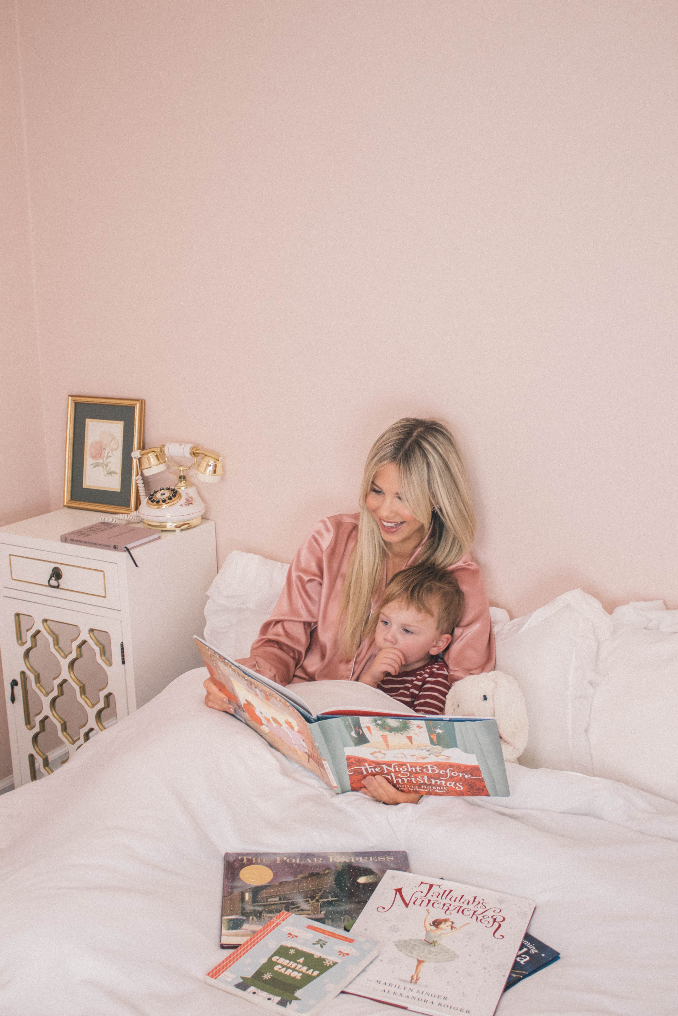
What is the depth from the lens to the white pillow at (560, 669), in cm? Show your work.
Edge pixels: (576, 588), (555, 769)
Real size parallel to the image plane ≈ 34.1 cm
Size in pixels = √((576 - 555)² + (769 - 588)²) = 182 px
Focal length ≈ 760 px
Depth = focal length · real size / size in pixels = 760 · 34.1 / 182 = 142.4 cm
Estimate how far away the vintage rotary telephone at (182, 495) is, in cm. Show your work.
Edge pixels: (137, 478), (221, 478)
Real size parallel to the image plane ≈ 21.8 cm
Size in pixels = 221 - 137 = 84 px
Depth = focal length · real size / size in pixels = 760 · 21.8 / 84 = 197.2 cm
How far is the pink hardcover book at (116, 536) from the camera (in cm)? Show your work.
Edge pixels: (60, 537), (160, 534)
Real size parallel to the image plane ≈ 23.8 cm
Size in pixels = √((160 - 60)² + (537 - 534)²) = 100 px
Depth = focal length · real size / size in pixels = 760 · 23.8 / 100 = 180.9 cm
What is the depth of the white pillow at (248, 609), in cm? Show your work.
Edge pixels: (262, 556), (216, 648)
Real size parallel to the image plane ≈ 25.4 cm
Size in pixels = √((262 - 216)² + (648 - 556)²) = 103 px
Depth = focal length · real size / size in pixels = 760 · 25.4 / 103 = 187.4 cm
